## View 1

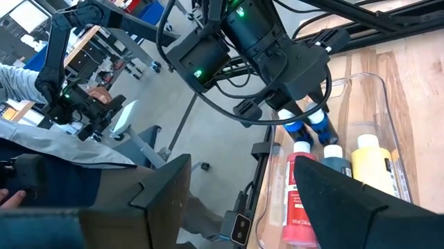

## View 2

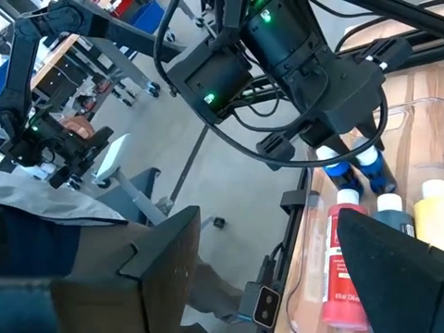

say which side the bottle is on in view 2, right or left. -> Right
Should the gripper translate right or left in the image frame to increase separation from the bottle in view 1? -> Left
